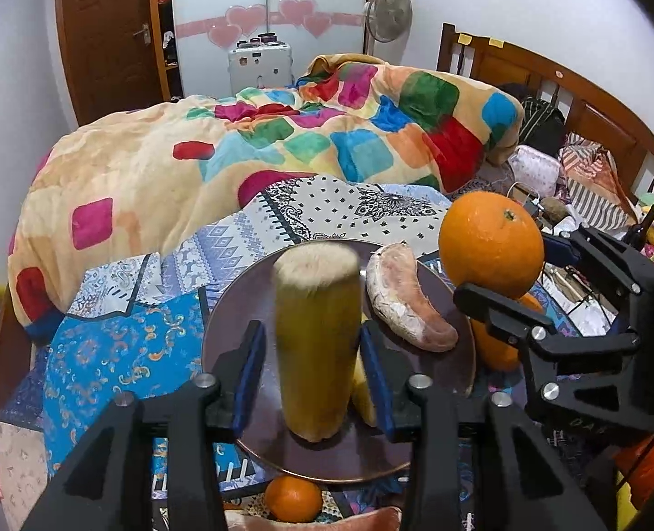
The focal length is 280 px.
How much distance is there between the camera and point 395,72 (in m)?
0.595

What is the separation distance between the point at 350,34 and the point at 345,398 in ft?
7.329

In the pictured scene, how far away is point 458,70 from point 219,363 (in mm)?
1717

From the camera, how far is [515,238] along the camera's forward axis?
11.0cm

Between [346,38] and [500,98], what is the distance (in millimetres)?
1692

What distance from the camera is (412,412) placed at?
6.8 cm

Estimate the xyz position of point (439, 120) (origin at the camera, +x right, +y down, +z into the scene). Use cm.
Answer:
(26.4, -33.0, 54.7)

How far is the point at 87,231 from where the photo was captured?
32.4 centimetres

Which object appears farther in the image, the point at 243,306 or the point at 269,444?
the point at 243,306

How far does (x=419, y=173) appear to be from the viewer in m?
0.493

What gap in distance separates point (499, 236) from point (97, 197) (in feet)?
1.765

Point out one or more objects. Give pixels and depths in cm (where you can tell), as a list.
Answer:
- headboard (564, 100)
- brown plate (240, 328)
- colourful quilt (267, 146): 49.0 cm

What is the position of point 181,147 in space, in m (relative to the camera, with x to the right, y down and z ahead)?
(-0.273, -0.222, 0.444)

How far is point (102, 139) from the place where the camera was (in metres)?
0.426

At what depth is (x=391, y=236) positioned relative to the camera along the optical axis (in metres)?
0.273

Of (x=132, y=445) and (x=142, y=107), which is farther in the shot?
(x=142, y=107)

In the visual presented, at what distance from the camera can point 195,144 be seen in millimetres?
468

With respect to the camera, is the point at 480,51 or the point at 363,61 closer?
the point at 363,61
